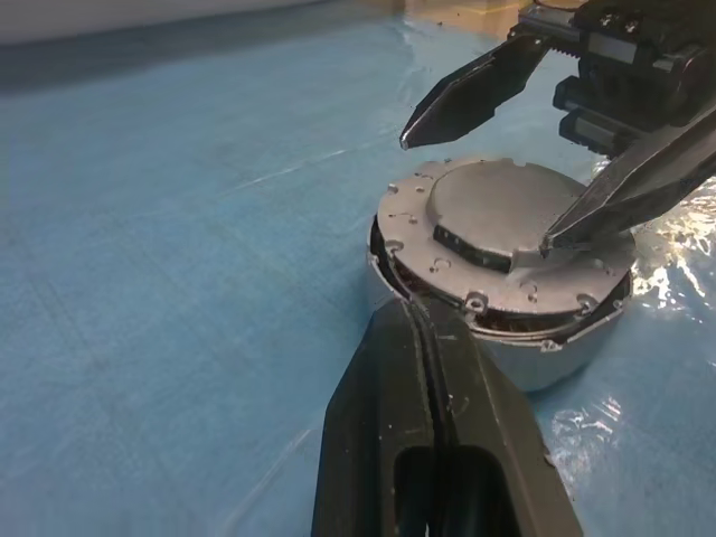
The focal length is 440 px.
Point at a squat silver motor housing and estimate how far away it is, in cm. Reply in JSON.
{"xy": [459, 229], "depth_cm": 14.3}
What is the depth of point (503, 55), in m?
0.18
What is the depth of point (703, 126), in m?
0.13
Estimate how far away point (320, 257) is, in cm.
20.9
